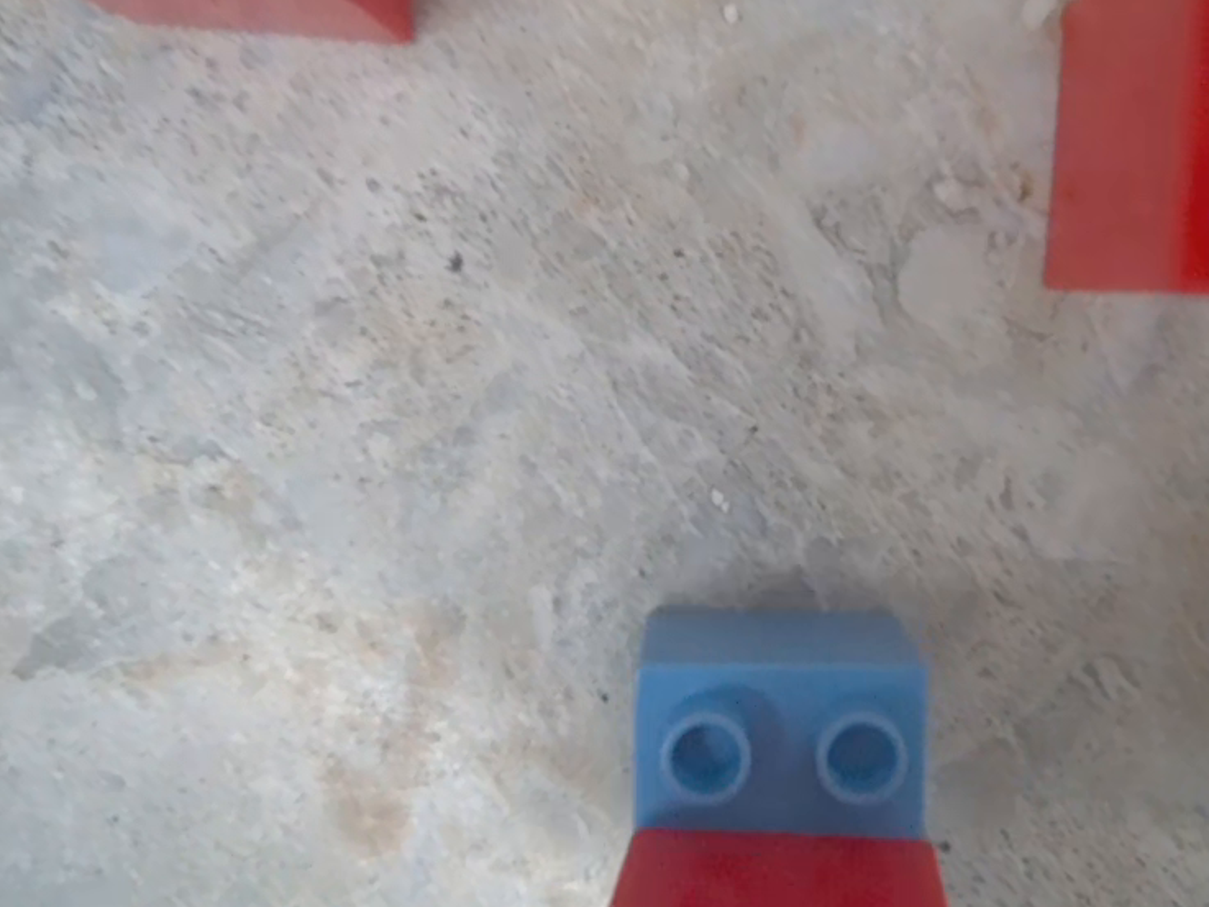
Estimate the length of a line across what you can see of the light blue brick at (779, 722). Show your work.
Actual span ~ 3.0 cm
Edge pixels: (635, 720), (925, 725)
Span in pixels = sqrt((925 - 635)**2 + (725 - 720)**2) = 290 px
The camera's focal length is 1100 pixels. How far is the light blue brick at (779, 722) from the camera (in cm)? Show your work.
Depth = focal length * actual span / span in pixels = 1100 * 3.0 / 290 = 11.4 cm
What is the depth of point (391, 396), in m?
0.130
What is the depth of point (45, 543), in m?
0.130
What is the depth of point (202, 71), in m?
0.125
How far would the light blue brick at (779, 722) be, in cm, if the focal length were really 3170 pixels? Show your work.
Depth = focal length * actual span / span in pixels = 3170 * 3.0 / 290 = 32.8 cm
